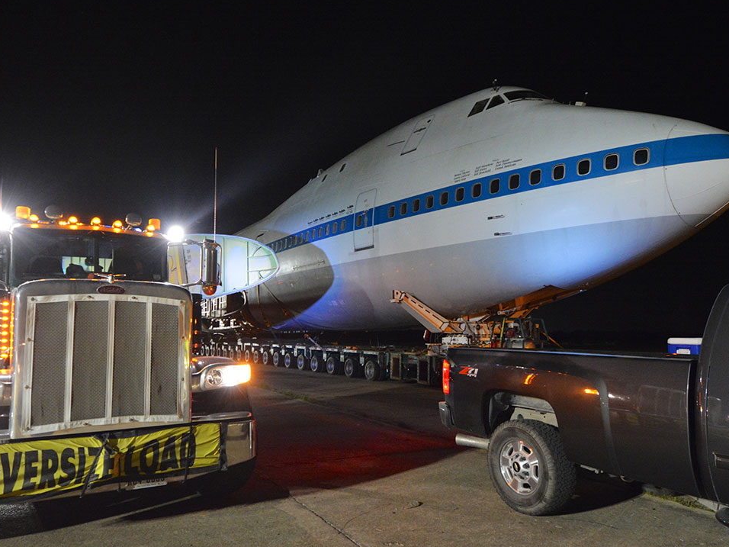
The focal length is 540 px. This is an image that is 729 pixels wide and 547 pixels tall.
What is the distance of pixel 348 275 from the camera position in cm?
1588

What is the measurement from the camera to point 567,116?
1131cm

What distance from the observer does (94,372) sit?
14.2 feet

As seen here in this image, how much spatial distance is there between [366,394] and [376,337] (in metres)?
10.5

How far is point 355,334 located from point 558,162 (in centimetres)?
1412

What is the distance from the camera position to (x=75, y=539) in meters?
4.33

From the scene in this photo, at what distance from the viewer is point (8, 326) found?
15.2 ft

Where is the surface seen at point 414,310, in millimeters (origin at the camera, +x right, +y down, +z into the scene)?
(1282, 969, 14331)

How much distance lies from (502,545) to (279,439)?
466cm

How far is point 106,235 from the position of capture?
5.81 meters

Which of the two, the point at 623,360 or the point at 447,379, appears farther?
the point at 447,379

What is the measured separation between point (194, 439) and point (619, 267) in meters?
9.15

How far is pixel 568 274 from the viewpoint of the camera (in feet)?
37.2

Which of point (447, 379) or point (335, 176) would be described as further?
point (335, 176)

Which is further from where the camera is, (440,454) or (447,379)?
(440,454)

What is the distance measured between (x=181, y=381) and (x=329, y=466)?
278 cm

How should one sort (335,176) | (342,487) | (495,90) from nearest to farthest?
(342,487), (495,90), (335,176)

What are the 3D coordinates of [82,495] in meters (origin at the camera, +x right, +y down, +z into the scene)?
(-2.21, 1.74, 4.02)

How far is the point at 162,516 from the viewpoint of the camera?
194 inches

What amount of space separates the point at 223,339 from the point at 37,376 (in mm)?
25164

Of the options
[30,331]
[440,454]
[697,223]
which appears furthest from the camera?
[697,223]

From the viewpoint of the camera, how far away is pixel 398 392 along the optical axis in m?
14.2

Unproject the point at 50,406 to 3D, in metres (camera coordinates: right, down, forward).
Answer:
(-2.54, 1.07, 4.16)
